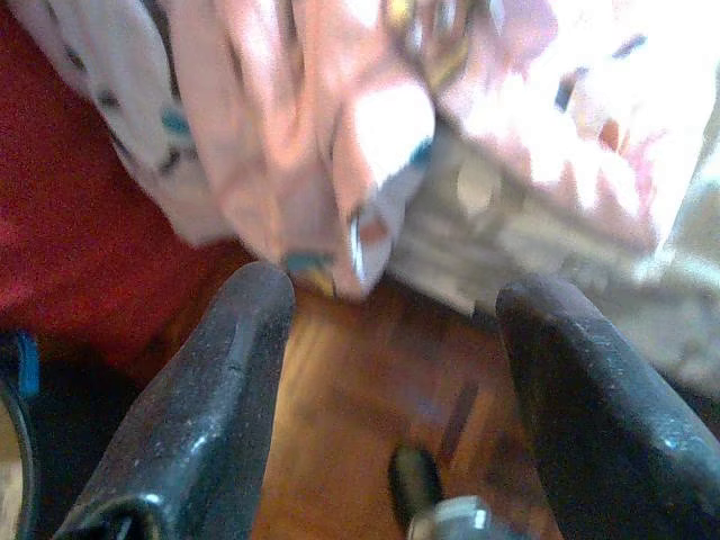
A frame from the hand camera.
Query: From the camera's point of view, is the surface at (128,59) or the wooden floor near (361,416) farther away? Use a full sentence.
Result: Depth comparison of the wooden floor near (361,416) and the surface at (128,59): the farther is the wooden floor near (361,416).
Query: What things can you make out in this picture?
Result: I can see two dark gripper fingers, pale patterned fabric, a red area, a greyish patterned edge and a brown wooden surface.
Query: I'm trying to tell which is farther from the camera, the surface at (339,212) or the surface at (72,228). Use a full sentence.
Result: Between the surface at (72,228) and the surface at (339,212), the one that lies farther from the camera is the surface at (72,228).
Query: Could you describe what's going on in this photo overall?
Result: Two dark, shiny gripper fingers point toward a bunched-up piece of pale pinkish fabric with small colourful marks. A red area fills the upper left, and a brown wooden surface shows between the fingers. The picture is blurry and very bright toward the upper right.
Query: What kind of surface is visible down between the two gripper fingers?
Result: It's a shiny brown wooden surface that looks like a parquet floor.
